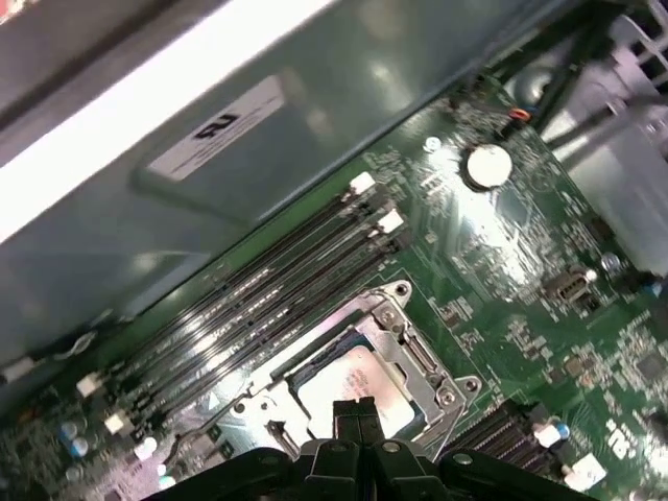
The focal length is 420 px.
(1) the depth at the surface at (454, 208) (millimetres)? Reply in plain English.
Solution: Its depth is about 194 millimeters.
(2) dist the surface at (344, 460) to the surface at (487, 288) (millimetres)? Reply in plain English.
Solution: My estimate is 122 millimeters.
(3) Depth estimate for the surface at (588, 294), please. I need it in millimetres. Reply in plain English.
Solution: Maybe 189 millimeters.
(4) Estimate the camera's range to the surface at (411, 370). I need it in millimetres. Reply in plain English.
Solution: Approximately 187 millimeters.
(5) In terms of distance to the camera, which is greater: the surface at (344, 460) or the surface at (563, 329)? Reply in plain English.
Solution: The surface at (563, 329), by depth.
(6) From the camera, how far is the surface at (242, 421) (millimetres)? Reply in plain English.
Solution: Its depth is about 193 millimeters.
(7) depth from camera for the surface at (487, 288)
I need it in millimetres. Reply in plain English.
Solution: It's roughly 194 millimeters from the lens.
